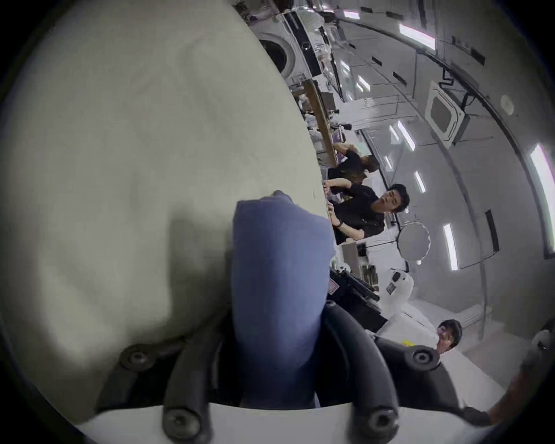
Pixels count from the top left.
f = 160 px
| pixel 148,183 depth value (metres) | 0.051 |
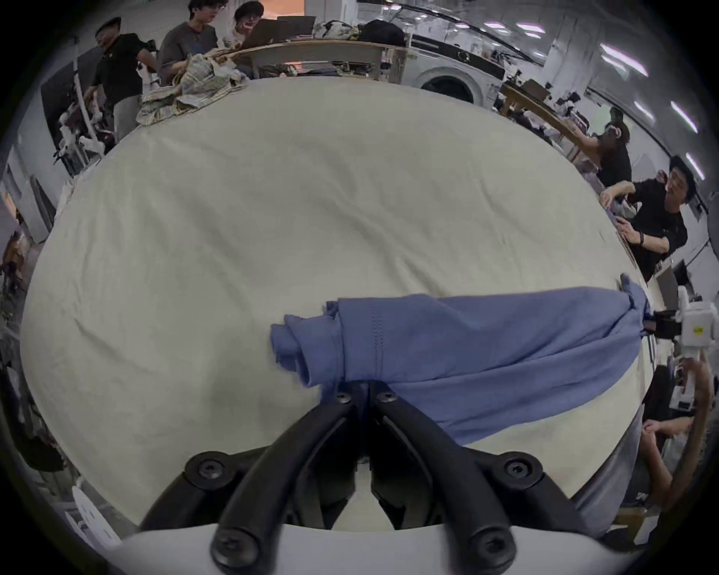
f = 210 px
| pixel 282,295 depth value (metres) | 0.131 |
